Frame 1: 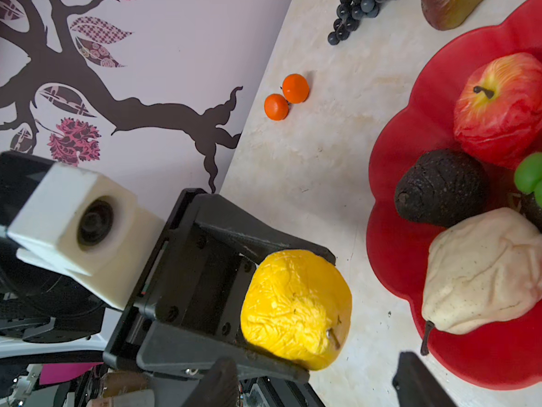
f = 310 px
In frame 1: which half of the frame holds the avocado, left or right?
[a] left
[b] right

b

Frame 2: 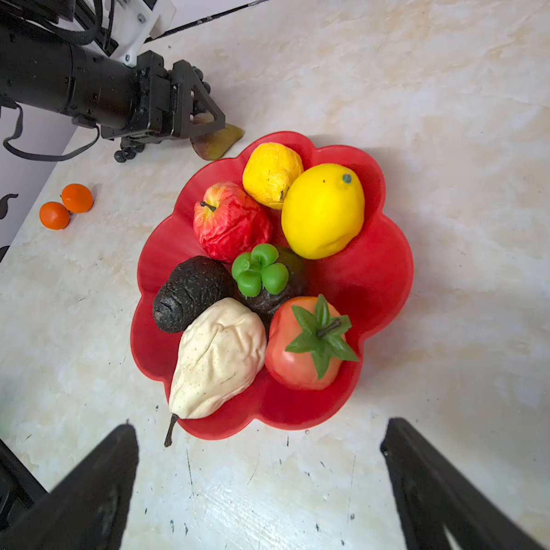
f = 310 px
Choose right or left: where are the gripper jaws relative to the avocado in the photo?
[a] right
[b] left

a

